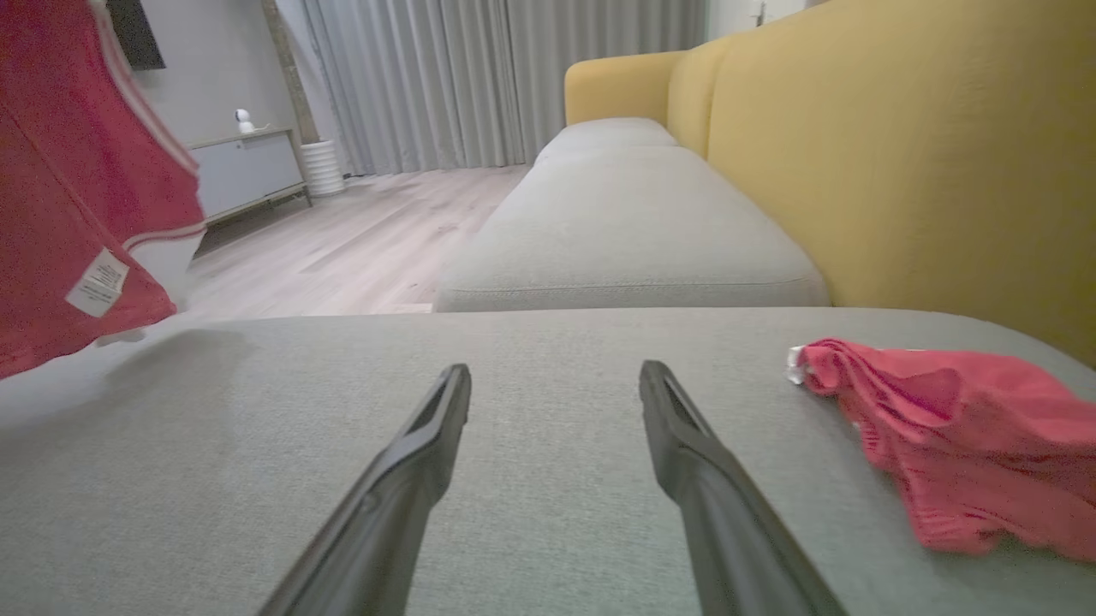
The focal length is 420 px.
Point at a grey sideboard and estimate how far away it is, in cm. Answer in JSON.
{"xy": [244, 176], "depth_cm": 231.6}
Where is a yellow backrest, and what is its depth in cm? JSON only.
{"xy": [900, 153], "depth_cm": 45.5}
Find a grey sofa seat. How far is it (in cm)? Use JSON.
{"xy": [599, 512], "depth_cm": 21.0}
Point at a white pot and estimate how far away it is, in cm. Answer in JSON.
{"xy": [322, 168], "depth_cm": 306.7}
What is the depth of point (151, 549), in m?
0.214
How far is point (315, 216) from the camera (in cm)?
260.8
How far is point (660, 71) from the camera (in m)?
2.334
